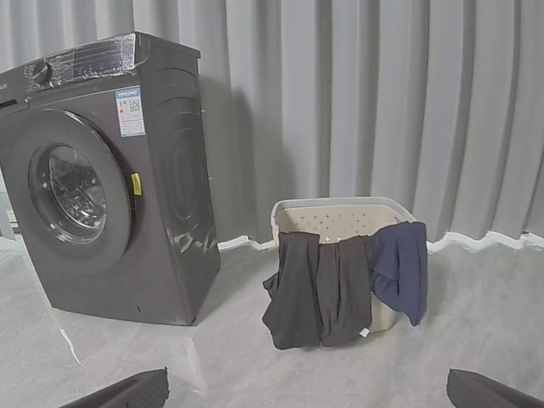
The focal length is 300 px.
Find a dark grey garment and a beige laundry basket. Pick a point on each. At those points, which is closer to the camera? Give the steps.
Dark grey garment: at (344, 261), depth ≈ 69.3 cm
Beige laundry basket: at (328, 218), depth ≈ 94.8 cm
Compare the depths: 69.3 < 94.8
Answer: dark grey garment
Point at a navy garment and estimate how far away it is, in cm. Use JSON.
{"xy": [398, 249], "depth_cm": 69.5}
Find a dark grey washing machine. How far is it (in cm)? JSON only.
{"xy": [99, 135], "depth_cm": 60.1}
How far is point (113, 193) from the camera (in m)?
0.659
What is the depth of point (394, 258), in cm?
69.8
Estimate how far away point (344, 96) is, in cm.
110.9
